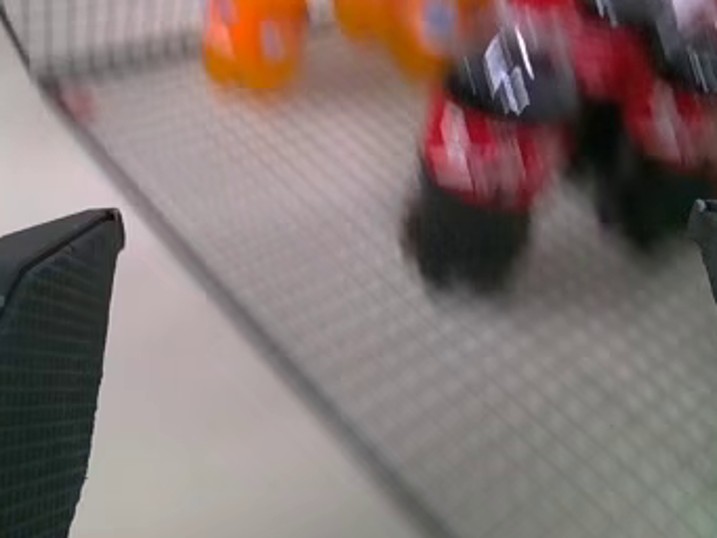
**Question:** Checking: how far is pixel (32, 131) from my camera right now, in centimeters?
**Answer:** about 43.0 cm

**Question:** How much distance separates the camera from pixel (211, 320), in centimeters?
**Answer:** about 36.1 cm

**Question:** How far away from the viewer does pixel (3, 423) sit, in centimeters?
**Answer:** about 6.8 cm

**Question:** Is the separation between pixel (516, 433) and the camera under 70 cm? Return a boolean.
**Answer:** true

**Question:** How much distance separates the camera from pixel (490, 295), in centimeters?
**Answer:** about 41.1 cm

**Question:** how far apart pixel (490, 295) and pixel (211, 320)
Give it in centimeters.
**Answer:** about 13.8 cm

